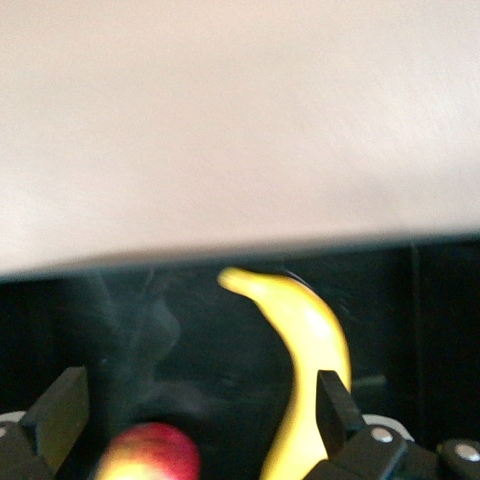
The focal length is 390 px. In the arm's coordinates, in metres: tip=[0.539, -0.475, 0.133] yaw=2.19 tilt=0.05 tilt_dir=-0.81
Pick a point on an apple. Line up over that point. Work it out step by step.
Apple: at (152, 455)
Where the gripper would land: (222, 308)
Error right in the image ≈ -0.046 m
Error up in the image ≈ -0.092 m
Image right, in the arm's axes = (cos(yaw), sin(yaw)) = (cos(2.19), sin(2.19)) = (-0.580, 0.814)
Image up, in the arm's axes = (-sin(yaw), cos(yaw)) = (-0.814, -0.580)
Move = error right × image right + error up × image up = -0.046 × (-0.580, 0.814) + (-0.092) × (-0.814, -0.580) = (0.102, 0.016) m
Goal = tip + move = (0.539, -0.475) + (0.102, 0.016) = (0.641, -0.459) m
Length of the move = √(0.102² + 0.016²) = 0.103 m
Lined up to begin with (within 0.02 m)? 0.103 ≥ 0.02, so no
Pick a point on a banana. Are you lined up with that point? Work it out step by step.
Banana: at (308, 340)
Where the gripper would land: (222, 308)
Error right in the image ≈ 0.062 m
Error up in the image ≈ -0.017 m
Image right, in the arm's axes = (cos(yaw), sin(yaw)) = (cos(2.19), sin(2.19)) = (-0.580, 0.814)
Image up, in the arm's axes = (-sin(yaw), cos(yaw)) = (-0.814, -0.580)
Move = error right × image right + error up × image up = 0.062 × (-0.580, 0.814) + (-0.017) × (-0.814, -0.580) = (-0.022, 0.060) m
Goal = tip + move = (0.539, -0.475) + (-0.022, 0.060) = (0.517, -0.415) m
Length of the move = √((-0.022)² + 0.060²) = 0.064 m
Lined up (within 0.02 m)? 0.064 ≥ 0.02, so no
